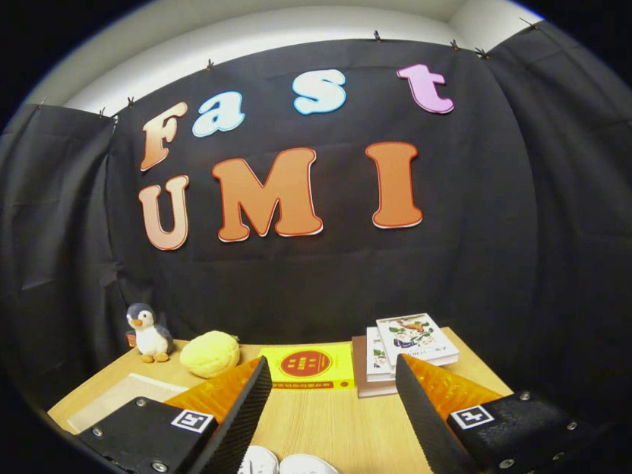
1. I'd like the distance from the camera to the spot at pixel (473, 103). In cm, please.
65.9 centimetres
2. How far into the scene is the small plush penguin at (147, 334), counting from the camera? In cm, please.
60.6 centimetres
3. Give the depth of the flat yellow book at (307, 365) relative to the camera. In cm, please.
51.3 centimetres
4. For this image, is the camera closer to the spot at pixel (213, 175) or not, when compared with the pale wood-grain table at (331, 430)? (yes/no)
No
